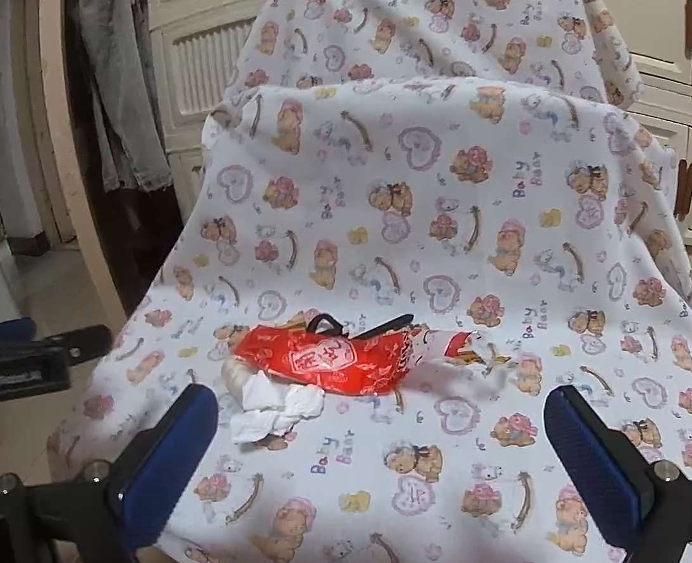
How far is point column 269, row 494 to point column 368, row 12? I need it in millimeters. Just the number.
518

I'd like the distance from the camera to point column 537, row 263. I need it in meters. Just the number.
0.304

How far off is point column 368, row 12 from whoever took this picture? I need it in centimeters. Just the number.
40.7

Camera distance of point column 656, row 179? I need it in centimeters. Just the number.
23.6

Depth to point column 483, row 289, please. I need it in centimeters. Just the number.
32.9

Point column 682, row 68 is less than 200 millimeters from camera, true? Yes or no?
no

